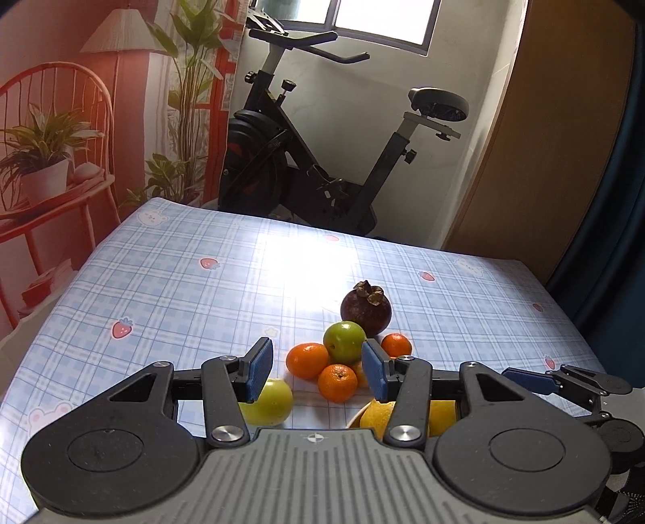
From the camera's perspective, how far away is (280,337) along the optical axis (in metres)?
0.332

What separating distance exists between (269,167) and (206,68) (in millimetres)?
497

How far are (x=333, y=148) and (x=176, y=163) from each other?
743 millimetres

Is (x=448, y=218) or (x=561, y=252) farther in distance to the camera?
(x=448, y=218)

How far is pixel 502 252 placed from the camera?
0.684 metres

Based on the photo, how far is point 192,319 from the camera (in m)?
0.322

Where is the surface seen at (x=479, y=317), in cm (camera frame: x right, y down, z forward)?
(26.2, 7.4, 43.8)

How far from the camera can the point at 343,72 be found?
1137 mm

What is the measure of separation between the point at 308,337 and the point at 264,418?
0.132 meters

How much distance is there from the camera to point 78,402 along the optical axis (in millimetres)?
198

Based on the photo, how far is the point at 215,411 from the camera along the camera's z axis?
0.221 feet

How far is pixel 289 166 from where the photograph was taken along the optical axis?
120.5 centimetres

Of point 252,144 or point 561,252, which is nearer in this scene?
point 561,252

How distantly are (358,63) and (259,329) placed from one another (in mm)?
1270

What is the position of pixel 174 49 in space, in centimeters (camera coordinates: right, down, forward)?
(-43.7, -67.0, 63.5)

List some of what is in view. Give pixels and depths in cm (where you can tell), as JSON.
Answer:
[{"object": "exercise bike", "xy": [304, 189]}, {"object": "lone yellow-green fruit", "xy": [271, 401], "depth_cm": 22.5}, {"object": "table", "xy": [182, 282], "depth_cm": 36.5}, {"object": "dark mangosteen", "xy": [366, 308], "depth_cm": 33.4}, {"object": "green fruit", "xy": [345, 342], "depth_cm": 29.8}]

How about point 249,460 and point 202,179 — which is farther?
point 202,179

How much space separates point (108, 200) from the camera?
697 mm
